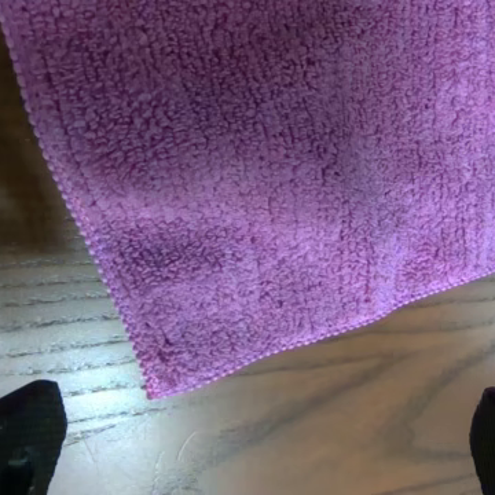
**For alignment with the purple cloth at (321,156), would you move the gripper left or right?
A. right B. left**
A. right

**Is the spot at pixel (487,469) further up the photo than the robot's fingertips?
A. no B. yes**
A. no

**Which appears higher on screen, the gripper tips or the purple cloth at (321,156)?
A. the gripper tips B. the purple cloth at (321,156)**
B. the purple cloth at (321,156)

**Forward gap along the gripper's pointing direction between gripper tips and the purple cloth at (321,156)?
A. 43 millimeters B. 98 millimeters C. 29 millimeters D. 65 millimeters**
D. 65 millimeters

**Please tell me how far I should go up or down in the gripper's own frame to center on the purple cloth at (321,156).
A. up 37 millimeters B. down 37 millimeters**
A. up 37 millimeters

